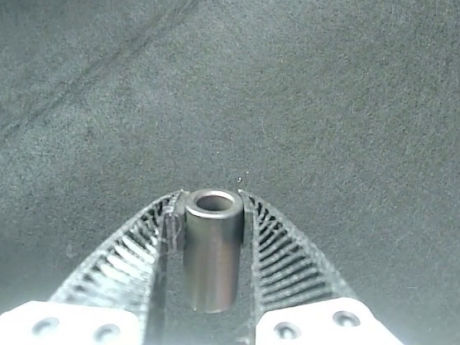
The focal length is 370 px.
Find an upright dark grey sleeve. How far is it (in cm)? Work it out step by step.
Location: (214, 257)
Opposite edges: (211, 313), (215, 190)
Apparent size = sqrt((215 - 211)**2 + (313 - 190)**2) = 123 px
Actual size ~ 4.2 cm
Depth = focal length * actual size / apparent size = 370 * 4.2 / 123 = 12.6 cm
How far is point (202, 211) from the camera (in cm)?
11.7
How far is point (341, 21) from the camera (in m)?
0.23
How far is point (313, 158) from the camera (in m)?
0.21
